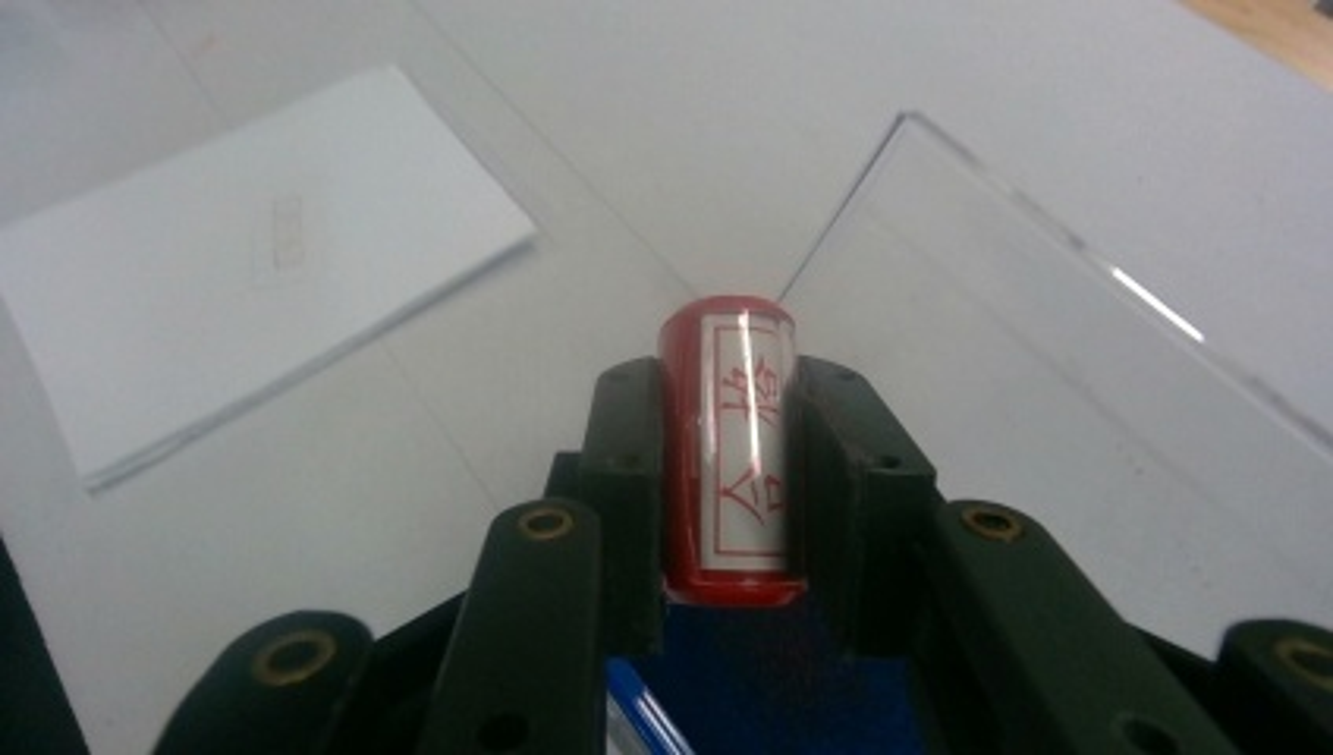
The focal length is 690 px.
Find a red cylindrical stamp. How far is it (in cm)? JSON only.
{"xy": [724, 473], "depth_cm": 9.3}
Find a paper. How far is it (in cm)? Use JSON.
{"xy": [237, 316], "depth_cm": 21.3}
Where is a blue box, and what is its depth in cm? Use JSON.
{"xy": [756, 674], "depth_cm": 16.4}
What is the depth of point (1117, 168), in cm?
27.2
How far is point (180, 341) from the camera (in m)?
0.208
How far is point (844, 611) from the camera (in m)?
0.077
